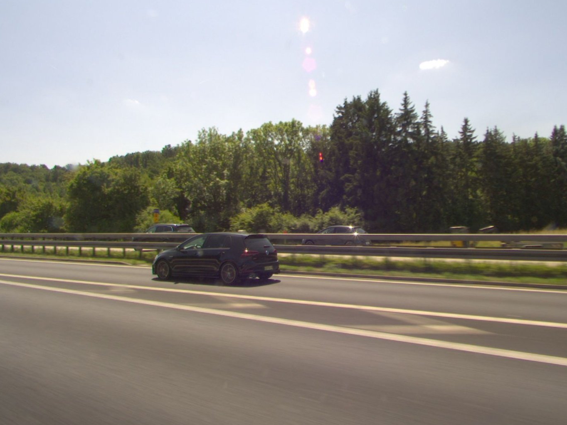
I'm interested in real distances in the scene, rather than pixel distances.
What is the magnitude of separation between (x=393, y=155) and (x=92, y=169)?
38.3 meters

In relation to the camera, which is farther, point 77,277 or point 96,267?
point 96,267

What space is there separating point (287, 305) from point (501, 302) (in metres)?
4.49

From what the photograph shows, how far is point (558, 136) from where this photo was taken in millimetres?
61347

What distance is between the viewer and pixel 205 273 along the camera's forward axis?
1192 cm

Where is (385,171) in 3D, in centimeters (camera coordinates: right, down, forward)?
(1464, -565, 5738)

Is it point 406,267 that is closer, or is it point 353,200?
point 406,267

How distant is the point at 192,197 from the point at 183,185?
90.6 inches

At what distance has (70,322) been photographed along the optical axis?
23.4 ft

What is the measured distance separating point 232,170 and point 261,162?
19.4 ft

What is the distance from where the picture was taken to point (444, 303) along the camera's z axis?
320 inches

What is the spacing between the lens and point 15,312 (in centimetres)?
818

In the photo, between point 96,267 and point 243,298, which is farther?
point 96,267

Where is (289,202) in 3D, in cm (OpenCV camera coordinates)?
(115, -174, 7232)

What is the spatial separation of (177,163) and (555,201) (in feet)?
194

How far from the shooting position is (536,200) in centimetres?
5814

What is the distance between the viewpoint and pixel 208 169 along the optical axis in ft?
207

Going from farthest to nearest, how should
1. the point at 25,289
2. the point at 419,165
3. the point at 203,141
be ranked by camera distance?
1. the point at 203,141
2. the point at 419,165
3. the point at 25,289

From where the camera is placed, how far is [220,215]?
194ft

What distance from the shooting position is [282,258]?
10803 millimetres

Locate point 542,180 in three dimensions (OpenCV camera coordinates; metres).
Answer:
(40.10, -4.90, 59.67)

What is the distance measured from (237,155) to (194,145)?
6.62 meters

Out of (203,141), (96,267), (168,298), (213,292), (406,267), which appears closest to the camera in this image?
(168,298)
